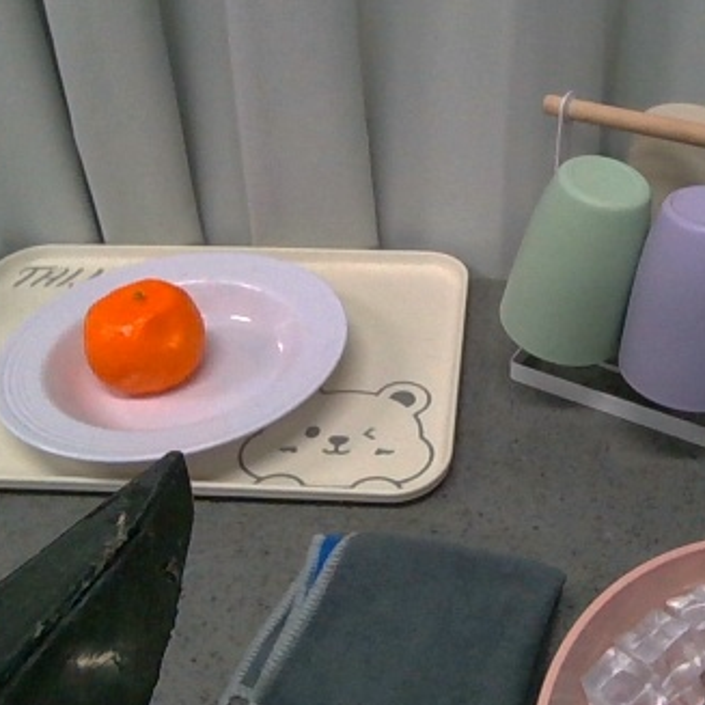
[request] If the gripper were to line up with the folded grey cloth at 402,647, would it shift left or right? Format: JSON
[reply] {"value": "left"}
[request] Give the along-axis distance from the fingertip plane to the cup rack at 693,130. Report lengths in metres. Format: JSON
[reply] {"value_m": 0.406}
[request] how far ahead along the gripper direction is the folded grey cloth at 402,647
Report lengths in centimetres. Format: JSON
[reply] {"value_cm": 17.4}
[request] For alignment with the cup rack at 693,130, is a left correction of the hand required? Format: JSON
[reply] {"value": false}
